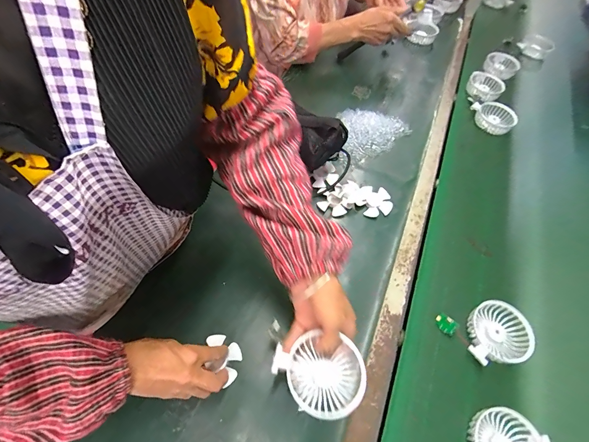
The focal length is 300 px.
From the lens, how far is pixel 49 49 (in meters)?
0.150

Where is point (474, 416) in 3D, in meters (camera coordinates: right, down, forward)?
(0.247, 0.268, 0.406)

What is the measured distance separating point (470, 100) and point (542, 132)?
0.175 meters

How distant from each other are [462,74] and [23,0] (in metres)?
0.968

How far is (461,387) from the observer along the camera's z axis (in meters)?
0.427

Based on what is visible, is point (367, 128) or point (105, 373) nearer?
point (105, 373)

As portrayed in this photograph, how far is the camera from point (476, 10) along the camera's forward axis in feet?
3.574

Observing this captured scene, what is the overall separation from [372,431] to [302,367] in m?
0.141

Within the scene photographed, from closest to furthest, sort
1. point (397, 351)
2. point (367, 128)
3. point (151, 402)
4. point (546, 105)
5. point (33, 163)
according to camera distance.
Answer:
point (33, 163) → point (151, 402) → point (397, 351) → point (367, 128) → point (546, 105)

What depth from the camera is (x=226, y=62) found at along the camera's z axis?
22.2cm

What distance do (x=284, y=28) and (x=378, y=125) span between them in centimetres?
33.4

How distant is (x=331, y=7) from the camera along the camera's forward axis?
829 mm

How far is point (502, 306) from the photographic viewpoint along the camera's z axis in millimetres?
470

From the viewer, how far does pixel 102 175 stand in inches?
8.56

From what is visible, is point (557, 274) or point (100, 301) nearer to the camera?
point (100, 301)

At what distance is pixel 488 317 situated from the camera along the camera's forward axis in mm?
474

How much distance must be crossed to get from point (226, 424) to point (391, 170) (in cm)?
54.0

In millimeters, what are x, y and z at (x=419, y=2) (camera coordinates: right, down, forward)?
(314, -547, 750)

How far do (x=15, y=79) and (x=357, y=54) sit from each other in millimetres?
902

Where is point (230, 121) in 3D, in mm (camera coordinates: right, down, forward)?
(-68, -106, 315)

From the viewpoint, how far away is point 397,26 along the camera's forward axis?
716 mm

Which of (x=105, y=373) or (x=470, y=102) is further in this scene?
(x=470, y=102)

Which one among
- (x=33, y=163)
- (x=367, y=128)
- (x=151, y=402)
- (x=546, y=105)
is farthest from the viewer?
(x=546, y=105)
